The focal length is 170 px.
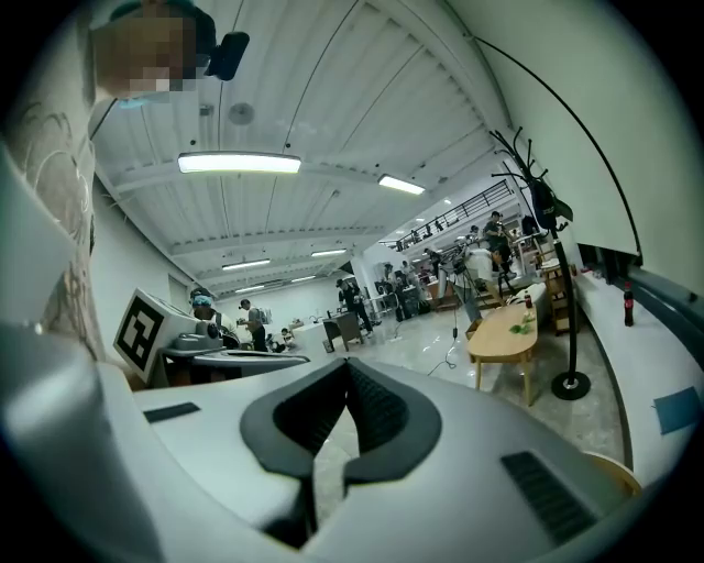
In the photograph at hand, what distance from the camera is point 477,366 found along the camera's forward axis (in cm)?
93.2

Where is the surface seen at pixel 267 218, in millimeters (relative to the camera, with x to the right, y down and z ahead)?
(-1523, -1138, 2803)

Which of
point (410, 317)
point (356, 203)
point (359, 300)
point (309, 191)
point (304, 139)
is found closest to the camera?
point (304, 139)

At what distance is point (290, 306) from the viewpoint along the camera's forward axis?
15.846ft

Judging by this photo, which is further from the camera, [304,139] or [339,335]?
[339,335]

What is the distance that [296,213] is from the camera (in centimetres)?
299.7

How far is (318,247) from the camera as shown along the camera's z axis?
15.918 ft

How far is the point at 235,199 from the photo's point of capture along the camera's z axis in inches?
80.10

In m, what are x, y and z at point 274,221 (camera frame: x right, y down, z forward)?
(-1.470, -1.130, 2.981)

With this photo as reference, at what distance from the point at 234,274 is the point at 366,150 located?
453.5 cm

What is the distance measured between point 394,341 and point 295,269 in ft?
11.55

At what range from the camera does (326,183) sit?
2422 millimetres

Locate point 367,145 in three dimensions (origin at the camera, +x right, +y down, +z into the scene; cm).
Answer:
(24.1, -180.5, 188.1)

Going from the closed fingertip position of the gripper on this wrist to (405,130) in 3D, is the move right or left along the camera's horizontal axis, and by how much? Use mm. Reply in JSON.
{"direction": "right", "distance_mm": 741}

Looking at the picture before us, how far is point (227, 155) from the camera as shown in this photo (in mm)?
1053

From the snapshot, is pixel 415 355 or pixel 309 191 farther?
pixel 309 191

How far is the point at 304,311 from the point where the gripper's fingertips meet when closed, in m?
5.03

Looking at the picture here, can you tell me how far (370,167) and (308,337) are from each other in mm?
4086

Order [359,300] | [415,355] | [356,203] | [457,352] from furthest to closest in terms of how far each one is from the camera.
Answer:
[359,300] → [356,203] → [415,355] → [457,352]

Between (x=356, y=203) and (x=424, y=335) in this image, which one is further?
(x=356, y=203)

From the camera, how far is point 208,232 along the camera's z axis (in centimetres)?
244.6

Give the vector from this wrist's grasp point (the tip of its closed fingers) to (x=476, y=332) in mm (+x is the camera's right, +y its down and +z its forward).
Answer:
(1069, 393, 1057)

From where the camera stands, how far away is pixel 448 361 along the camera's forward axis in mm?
1659

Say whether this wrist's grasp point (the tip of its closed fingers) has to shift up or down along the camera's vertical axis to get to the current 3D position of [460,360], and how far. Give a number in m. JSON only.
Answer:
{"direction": "down", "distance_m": 0.853}

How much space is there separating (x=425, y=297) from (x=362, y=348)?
2.35 meters

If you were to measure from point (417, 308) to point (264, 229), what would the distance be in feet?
13.96

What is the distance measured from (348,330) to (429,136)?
3.78 metres
